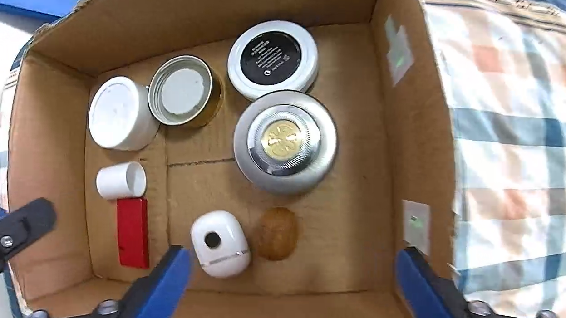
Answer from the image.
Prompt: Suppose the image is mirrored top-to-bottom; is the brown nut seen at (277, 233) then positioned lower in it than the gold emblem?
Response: no

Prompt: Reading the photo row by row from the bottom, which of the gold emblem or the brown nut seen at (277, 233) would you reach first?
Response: the brown nut

